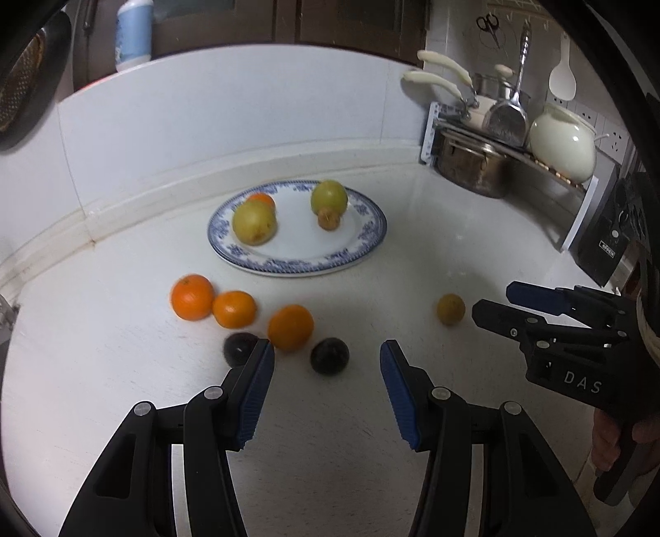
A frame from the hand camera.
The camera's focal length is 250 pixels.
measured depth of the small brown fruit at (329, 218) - 29 cm
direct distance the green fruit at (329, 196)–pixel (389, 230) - 9 cm
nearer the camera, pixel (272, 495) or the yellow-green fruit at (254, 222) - pixel (272, 495)
